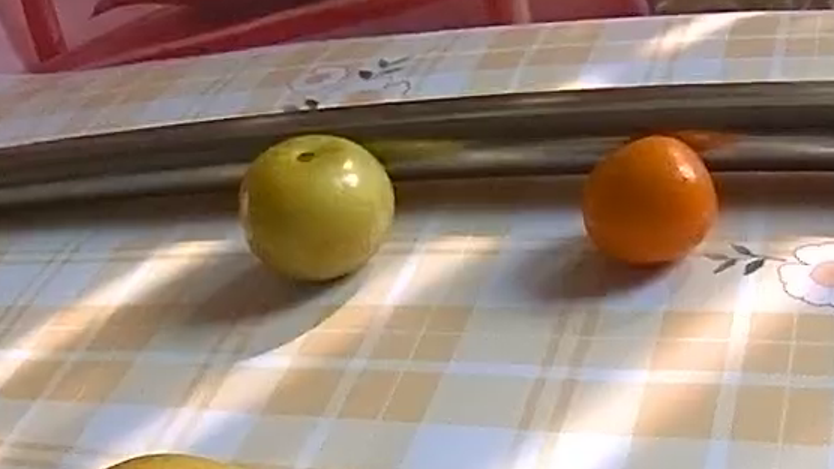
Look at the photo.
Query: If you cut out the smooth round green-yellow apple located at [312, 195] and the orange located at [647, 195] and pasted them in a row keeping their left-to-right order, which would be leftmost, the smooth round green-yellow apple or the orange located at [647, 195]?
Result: The smooth round green-yellow apple.
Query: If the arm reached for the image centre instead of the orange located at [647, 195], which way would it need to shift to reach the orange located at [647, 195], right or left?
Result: Right.
